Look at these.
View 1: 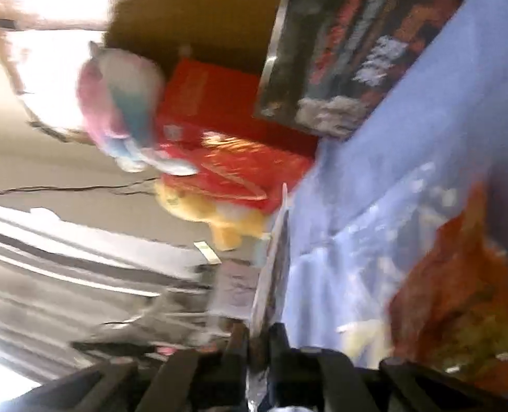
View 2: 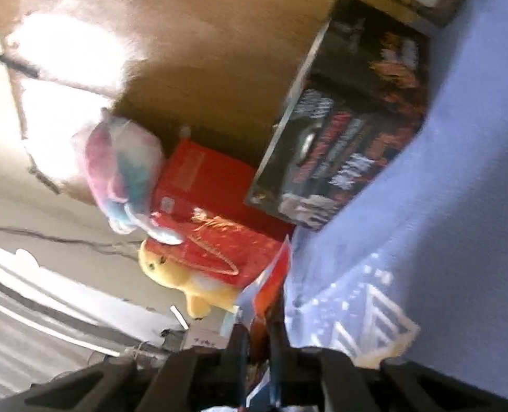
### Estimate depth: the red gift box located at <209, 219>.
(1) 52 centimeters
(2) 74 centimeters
1

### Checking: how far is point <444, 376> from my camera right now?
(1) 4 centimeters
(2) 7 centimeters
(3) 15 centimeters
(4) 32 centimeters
2

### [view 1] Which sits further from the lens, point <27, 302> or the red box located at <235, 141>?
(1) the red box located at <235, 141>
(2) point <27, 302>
2

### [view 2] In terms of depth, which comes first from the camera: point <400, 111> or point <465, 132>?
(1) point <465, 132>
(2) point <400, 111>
1

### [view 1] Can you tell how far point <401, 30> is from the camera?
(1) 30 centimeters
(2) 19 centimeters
2

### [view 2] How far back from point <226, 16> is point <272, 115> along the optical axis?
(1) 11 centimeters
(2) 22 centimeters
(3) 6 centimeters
1

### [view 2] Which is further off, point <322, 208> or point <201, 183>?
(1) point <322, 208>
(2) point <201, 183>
2

